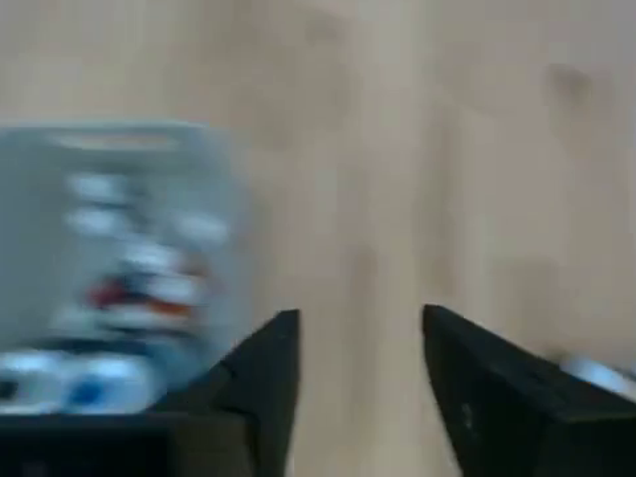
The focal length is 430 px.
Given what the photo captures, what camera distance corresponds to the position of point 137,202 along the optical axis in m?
0.293

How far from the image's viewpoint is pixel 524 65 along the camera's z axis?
0.294 m

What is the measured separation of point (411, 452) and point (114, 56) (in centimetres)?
33.8

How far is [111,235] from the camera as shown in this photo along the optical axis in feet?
0.957

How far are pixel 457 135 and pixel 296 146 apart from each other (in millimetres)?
110

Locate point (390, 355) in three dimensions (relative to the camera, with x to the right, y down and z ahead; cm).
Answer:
(4.7, 7.6, 27.8)

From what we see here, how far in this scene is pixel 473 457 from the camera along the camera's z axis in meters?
0.079

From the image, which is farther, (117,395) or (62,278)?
(62,278)

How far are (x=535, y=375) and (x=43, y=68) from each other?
363 millimetres

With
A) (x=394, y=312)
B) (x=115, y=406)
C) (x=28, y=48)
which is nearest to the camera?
(x=115, y=406)

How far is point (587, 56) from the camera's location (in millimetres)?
293

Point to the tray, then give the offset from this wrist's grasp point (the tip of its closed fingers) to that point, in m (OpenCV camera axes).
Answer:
(92, 266), offset (-0.164, -0.001, 0.181)

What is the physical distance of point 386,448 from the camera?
27.2 cm

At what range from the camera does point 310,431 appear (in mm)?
275

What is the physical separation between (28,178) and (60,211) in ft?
0.138

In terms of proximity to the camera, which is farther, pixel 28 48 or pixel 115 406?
pixel 28 48

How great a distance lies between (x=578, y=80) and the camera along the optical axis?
0.291m

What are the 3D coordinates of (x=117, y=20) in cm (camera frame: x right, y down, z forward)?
(-14.4, -15.7, 30.8)
